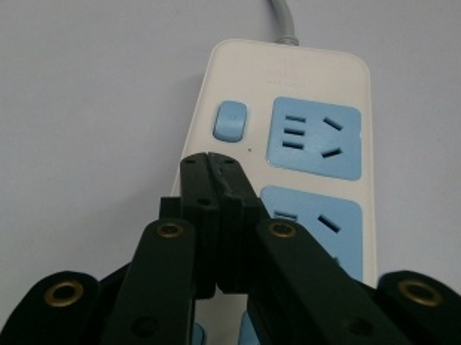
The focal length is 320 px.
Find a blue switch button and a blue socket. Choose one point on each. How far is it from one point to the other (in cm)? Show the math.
Blue switch button: at (231, 119), depth ≈ 12.7 cm
Blue socket: at (316, 137), depth ≈ 12.3 cm
Gap across the image ≈ 3.3 cm
Depth gap = 12.7 − 12.3 = 0.4 cm
Distance = √(gap across the image² + depth gap²) = √(3.3² + 0.4²) = 3.3 cm
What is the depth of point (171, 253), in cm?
6.6
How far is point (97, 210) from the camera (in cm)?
14.9
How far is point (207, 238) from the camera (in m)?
0.079
